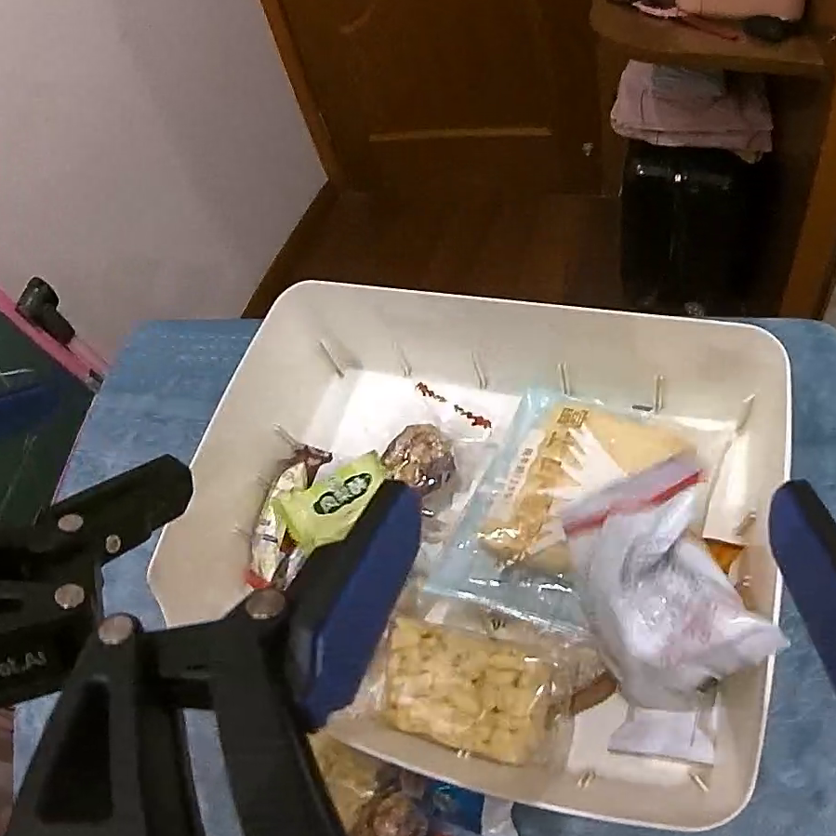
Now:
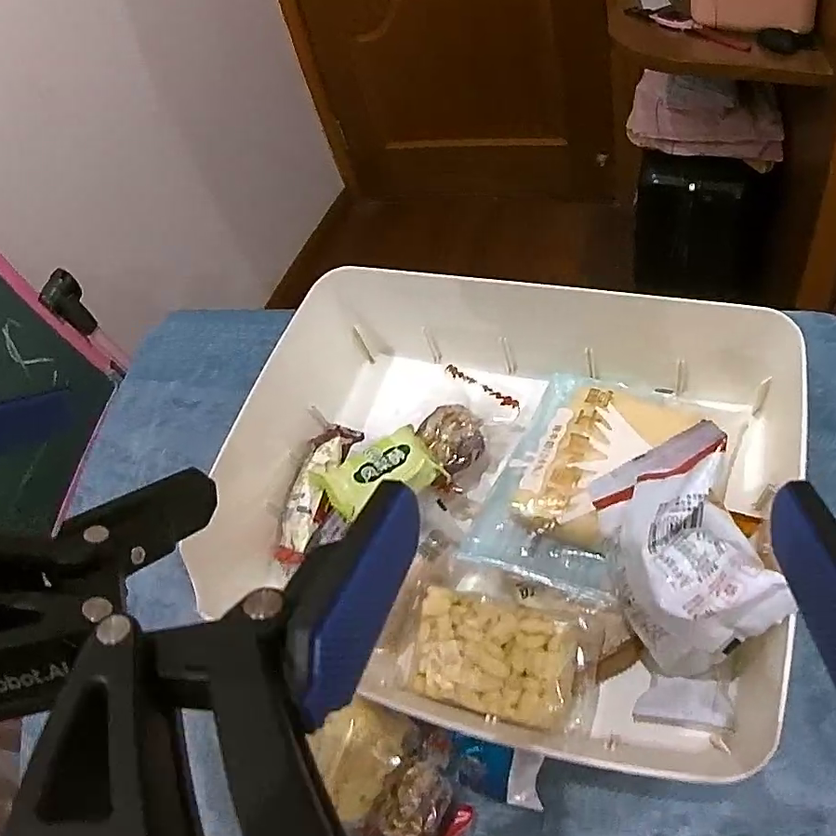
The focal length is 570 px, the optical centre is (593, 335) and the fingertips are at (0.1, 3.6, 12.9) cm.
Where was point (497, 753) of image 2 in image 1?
[467, 795]
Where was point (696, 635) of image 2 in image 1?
[671, 674]
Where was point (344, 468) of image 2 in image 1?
[307, 495]
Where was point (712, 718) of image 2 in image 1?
[690, 752]
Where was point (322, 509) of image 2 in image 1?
[287, 538]
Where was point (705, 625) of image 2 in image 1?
[680, 664]
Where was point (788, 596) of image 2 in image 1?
[768, 631]
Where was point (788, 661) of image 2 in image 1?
[767, 699]
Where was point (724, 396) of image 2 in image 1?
[705, 413]
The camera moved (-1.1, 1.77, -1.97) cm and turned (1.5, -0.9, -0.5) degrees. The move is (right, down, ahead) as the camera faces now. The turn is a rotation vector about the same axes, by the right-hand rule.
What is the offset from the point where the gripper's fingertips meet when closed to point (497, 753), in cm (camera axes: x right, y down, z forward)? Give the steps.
Same point in image 1: (467, 795)
Lens distortion: too large to triangulate
Estimated depth ≈ 20.4 cm
Right of the camera ≈ -4.3 cm
Down from the camera ≈ 18.9 cm
Offset = (right, down, depth) - fingertips = (-4.3, 18.9, 20.4) - (0.1, 3.6, 12.9) = (-4.4, 15.3, 7.5) cm
Between the fingers? no
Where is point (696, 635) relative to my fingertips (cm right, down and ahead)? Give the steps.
Same point in image 1: (671, 674)
Lens distortion: too large to triangulate
Estimated depth ≈ 21.5 cm
Right of the camera ≈ 4.3 cm
Down from the camera ≈ 12.7 cm
Offset = (right, down, depth) - fingertips = (4.3, 12.7, 21.5) - (0.1, 3.6, 12.9) = (4.2, 9.1, 8.6) cm
Between the fingers? no
